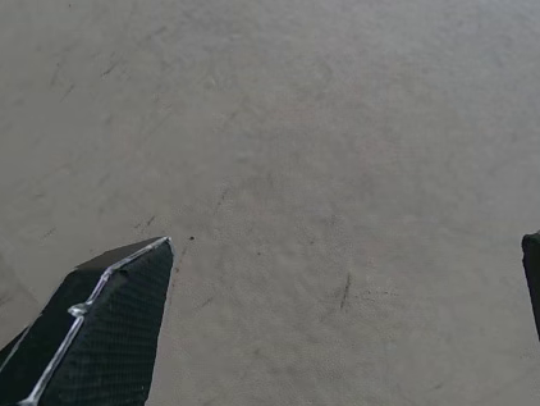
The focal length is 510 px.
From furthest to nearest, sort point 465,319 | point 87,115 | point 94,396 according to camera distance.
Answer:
point 87,115 > point 465,319 > point 94,396

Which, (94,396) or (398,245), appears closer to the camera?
(94,396)

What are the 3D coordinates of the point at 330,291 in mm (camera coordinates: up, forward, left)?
(-27, 150, -18)

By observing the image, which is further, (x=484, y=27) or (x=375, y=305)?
(x=484, y=27)

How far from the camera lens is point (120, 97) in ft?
0.58

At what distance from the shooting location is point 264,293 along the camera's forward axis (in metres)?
0.15

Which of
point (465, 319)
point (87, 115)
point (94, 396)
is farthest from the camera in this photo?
point (87, 115)

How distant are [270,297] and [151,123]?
72mm

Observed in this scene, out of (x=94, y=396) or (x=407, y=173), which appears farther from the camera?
(x=407, y=173)

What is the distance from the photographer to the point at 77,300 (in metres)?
0.07

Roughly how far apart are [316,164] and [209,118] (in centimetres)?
4.1

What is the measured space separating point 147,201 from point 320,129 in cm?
6.2

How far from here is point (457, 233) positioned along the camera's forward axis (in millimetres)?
156

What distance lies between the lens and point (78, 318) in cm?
6.9

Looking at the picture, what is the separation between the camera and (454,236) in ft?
0.51

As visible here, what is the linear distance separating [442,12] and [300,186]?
0.10m

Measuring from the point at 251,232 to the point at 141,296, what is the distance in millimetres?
72

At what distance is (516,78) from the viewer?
0.588ft

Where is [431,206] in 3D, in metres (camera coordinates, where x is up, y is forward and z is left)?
(-0.001, 0.160, -0.053)

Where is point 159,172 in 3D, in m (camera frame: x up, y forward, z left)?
(0.010, 0.166, 0.036)

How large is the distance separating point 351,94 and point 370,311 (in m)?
0.08

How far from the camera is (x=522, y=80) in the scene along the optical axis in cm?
17.9

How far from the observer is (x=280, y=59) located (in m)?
0.18
